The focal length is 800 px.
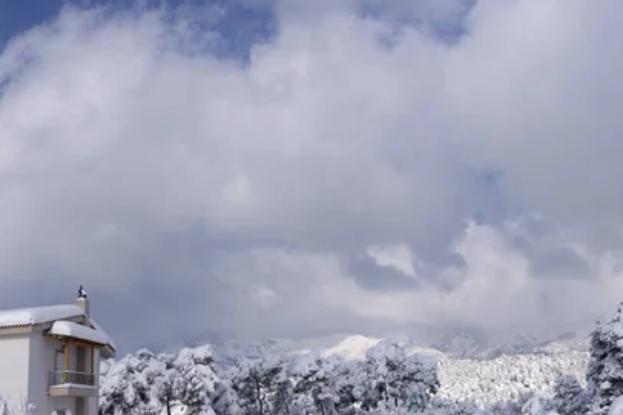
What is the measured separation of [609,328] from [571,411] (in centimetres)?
1401

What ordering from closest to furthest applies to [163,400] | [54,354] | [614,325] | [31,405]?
[31,405] < [54,354] < [614,325] < [163,400]

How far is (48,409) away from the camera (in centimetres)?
3254

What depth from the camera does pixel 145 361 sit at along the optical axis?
5496 cm

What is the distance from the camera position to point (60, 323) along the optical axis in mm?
32676

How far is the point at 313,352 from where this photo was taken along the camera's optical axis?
2473 inches

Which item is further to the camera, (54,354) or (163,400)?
(163,400)

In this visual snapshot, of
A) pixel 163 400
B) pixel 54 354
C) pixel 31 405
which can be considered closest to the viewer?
pixel 31 405

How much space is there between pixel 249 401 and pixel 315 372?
5929 mm

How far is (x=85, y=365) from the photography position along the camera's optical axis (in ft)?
118

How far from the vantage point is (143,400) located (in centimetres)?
5297

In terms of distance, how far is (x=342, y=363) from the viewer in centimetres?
6429

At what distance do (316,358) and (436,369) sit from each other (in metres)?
9.38

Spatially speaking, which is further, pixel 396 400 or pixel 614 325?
pixel 396 400

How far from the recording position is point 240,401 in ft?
202

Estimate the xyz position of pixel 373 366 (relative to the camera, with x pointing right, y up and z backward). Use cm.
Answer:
(464, -1187, -5931)

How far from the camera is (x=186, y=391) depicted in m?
52.3

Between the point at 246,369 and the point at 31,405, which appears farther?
the point at 246,369

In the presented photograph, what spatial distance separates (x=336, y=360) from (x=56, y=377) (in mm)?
34469

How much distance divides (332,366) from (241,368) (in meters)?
7.12

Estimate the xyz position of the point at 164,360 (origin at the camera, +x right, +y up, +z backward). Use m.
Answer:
(-10.26, -10.67, -55.52)

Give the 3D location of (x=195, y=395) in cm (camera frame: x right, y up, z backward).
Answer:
(-766, -1241, -5233)

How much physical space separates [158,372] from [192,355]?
2.53 metres
